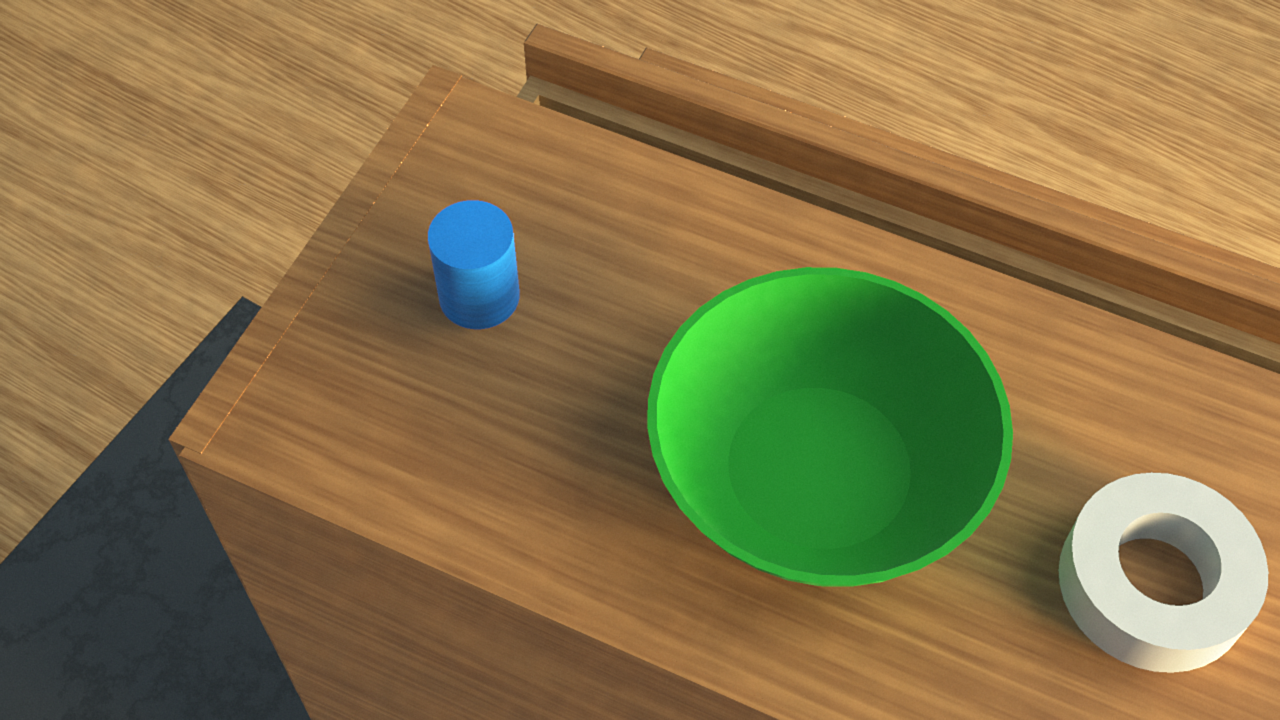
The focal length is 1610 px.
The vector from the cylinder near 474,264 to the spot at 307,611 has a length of 17.3 centimetres.
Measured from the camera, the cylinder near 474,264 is 54.0 centimetres away.
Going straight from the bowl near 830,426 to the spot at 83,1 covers 235.3 centimetres.
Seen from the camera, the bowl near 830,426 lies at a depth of 54.6 centimetres.
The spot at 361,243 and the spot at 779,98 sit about 29.1 centimetres from each other.
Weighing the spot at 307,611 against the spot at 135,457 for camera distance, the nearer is the spot at 307,611.
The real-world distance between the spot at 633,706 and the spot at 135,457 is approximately 80.9 centimetres.
